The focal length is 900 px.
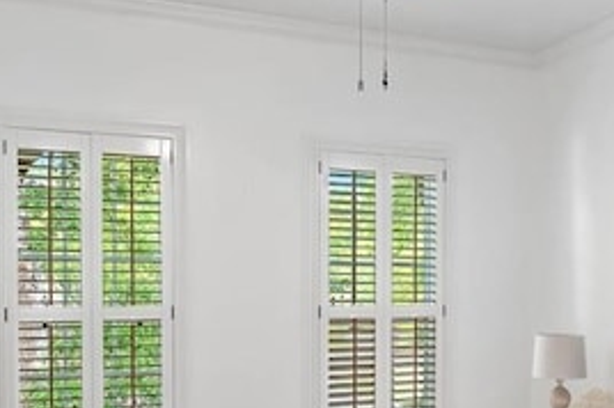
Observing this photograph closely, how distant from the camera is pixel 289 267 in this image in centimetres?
513

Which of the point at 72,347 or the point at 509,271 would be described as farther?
the point at 509,271

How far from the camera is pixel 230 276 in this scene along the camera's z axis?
5.01 m

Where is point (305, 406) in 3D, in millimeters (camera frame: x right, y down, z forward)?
(0, 1158, 5105)

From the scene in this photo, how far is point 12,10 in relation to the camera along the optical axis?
474 cm

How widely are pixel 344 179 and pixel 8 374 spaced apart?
2.08m

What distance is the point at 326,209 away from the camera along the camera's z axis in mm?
5224

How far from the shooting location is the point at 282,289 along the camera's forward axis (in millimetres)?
5109

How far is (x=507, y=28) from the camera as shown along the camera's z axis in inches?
204

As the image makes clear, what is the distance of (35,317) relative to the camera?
15.3 ft

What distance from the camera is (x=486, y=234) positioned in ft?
18.2

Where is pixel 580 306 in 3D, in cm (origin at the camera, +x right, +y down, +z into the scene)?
(160, 60, 509)

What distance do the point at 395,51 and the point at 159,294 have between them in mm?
2011

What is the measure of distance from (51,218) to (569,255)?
2913 mm

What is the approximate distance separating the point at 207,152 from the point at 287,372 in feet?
4.29

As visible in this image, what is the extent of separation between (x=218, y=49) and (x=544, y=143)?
2123 millimetres

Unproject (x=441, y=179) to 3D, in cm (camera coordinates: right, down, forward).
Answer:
(83, -15, 549)

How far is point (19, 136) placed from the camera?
15.4 feet

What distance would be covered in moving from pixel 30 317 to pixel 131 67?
1.39 meters
